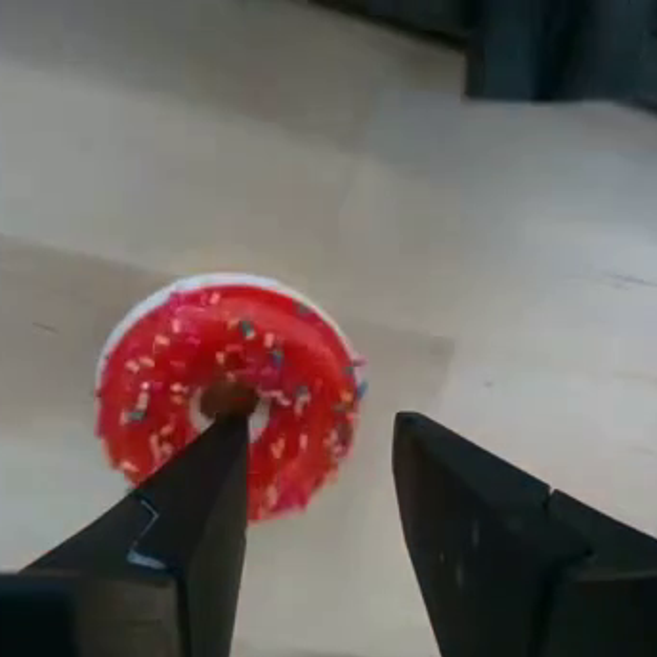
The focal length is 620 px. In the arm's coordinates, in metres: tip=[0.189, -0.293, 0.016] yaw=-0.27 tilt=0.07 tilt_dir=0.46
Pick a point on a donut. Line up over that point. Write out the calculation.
Donut: at (228, 331)
Going straight down, the gripper lands at: (331, 440)
Gap right in the image ~ -0.017 m
Gap up in the image ~ 0.021 m
Image right, in the arm's axes = (cos(yaw), sin(yaw)) = (cos(-0.27), sin(-0.27)) = (0.964, -0.267)
Image up, in the arm's axes = (-sin(yaw), cos(yaw)) = (0.267, 0.964)
Move = gap right * image right + gap up * image up = -0.017 * (0.964, -0.267) + 0.021 * (0.267, 0.964) = (-0.011, 0.025) m
New position = tip + move = (0.189, -0.293) + (-0.011, 0.025) = (0.178, -0.268) m
Distance to move = sqrt((-0.011)**2 + 0.025**2) = 0.027 m
Already lined up (within 0.02 m)? 0.027 >= 0.02, so no
